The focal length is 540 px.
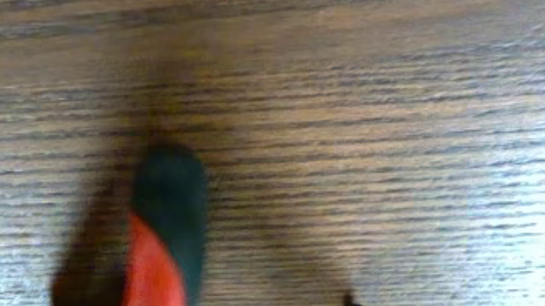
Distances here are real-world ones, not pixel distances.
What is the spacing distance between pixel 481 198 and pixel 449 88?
0.065ft

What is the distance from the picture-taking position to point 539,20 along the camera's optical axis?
8.3 cm

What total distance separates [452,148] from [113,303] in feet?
0.207

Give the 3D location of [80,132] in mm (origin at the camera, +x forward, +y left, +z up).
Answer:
(83, 31, 3)

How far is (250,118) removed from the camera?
84 millimetres

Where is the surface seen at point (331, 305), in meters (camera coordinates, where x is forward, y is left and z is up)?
(0.098, -0.010, -0.027)

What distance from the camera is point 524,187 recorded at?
0.302ft

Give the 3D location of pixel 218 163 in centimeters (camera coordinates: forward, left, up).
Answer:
(8.7, 0.9, -0.2)

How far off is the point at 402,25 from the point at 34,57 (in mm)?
55

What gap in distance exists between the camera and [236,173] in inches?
3.44

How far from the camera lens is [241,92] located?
83 mm

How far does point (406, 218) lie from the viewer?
0.093 m

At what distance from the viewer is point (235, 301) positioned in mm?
96

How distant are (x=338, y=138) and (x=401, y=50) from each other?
0.016 m

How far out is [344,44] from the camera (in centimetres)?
8.1

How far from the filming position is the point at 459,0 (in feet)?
0.264

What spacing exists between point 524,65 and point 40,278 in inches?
3.38

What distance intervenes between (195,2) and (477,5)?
0.133 feet
